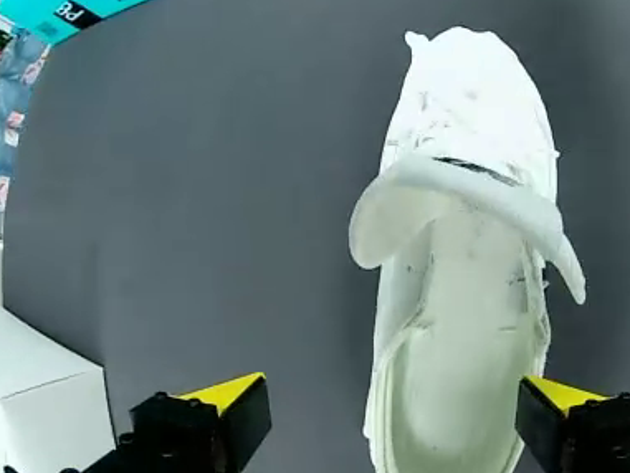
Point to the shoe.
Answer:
(457,258)

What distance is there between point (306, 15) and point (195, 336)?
0.909ft

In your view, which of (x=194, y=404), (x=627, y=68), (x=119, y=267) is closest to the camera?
(x=194, y=404)

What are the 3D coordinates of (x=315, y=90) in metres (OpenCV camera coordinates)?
(-0.004, -0.110, 0.248)

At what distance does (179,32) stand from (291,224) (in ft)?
0.801

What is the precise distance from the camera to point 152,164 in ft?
0.937

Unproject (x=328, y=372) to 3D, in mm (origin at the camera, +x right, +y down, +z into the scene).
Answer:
(6, 94, 230)

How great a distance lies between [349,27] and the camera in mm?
246

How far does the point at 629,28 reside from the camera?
0.177 m

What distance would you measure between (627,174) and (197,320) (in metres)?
0.351

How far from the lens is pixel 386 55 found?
236 mm

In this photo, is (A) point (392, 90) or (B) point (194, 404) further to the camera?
(A) point (392, 90)

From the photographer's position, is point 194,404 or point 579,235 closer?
point 194,404

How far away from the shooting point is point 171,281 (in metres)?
0.271

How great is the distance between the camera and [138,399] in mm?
279

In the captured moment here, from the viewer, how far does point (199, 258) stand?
264 millimetres

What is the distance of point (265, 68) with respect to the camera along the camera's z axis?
26.2cm

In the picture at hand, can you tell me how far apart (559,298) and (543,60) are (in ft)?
0.603
